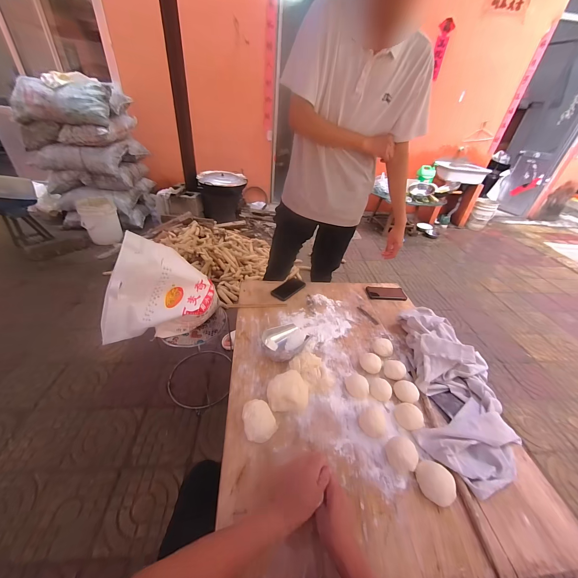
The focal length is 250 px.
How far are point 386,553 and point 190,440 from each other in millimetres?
896

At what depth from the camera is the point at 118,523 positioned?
0.883m

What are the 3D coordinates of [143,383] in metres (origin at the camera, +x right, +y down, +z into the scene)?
(-0.766, 0.498, 1.329)

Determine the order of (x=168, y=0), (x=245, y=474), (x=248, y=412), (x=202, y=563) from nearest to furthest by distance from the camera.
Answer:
(x=202, y=563) < (x=245, y=474) < (x=248, y=412) < (x=168, y=0)

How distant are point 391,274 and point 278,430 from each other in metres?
2.200

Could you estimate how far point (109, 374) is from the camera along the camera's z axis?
4.471ft

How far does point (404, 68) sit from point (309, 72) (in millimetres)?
314

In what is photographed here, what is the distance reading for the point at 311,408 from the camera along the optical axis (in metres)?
0.673

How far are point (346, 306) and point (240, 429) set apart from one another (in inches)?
25.07

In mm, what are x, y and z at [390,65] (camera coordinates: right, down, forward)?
(327, -722, 815)

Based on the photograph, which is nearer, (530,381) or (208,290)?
(208,290)

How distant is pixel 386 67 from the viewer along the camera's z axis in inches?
32.27

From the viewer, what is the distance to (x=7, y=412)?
46.48 inches

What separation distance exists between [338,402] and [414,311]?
1.611ft

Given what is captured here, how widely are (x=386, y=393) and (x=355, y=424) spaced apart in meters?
0.130

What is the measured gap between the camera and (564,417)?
1.358m

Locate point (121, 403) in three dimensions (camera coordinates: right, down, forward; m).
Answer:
(-0.828, 0.566, 1.247)

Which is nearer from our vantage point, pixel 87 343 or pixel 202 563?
pixel 202 563

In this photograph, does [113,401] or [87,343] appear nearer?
[113,401]

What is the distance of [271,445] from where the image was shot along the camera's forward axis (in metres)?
0.591

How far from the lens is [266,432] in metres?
0.590

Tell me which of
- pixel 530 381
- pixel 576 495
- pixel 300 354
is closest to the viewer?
pixel 300 354

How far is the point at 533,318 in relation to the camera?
2.119m
